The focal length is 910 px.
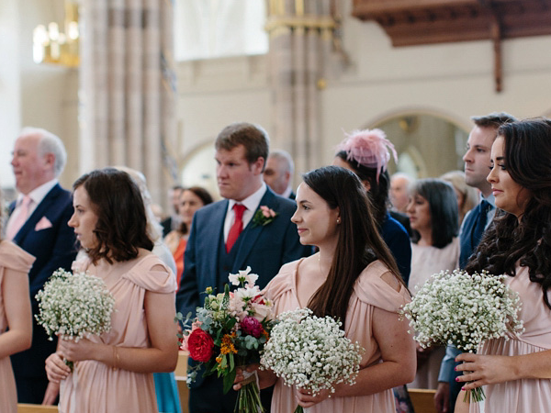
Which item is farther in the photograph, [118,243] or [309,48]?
[309,48]

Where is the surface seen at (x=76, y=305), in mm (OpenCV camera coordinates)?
(-667, 332, 3073)

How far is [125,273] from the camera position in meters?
3.35

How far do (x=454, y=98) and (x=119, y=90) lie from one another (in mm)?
5876

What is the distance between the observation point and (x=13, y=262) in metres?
3.60

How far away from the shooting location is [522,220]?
2499 mm

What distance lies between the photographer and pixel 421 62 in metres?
15.2

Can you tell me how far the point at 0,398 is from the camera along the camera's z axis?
3.56m

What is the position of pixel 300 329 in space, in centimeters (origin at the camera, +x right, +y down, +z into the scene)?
(7, 35, 255)

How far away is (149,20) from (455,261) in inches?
306

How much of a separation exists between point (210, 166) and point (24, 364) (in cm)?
1671

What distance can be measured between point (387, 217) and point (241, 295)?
134 centimetres

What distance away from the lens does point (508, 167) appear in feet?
8.20

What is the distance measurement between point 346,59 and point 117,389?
42.7ft

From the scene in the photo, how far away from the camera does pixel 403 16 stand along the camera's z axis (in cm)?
1470

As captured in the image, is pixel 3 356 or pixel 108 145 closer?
pixel 3 356

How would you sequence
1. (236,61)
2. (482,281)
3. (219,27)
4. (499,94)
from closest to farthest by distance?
(482,281) → (499,94) → (236,61) → (219,27)

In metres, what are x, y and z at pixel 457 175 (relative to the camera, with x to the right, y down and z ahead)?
(1.18, -0.20, 5.86)

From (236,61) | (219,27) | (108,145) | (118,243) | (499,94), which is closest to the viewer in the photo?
(118,243)

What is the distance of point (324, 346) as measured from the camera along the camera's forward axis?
2.52 metres

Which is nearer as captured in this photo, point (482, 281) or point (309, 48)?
point (482, 281)

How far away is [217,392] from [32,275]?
3.62 feet

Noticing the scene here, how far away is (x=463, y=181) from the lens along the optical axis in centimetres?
580
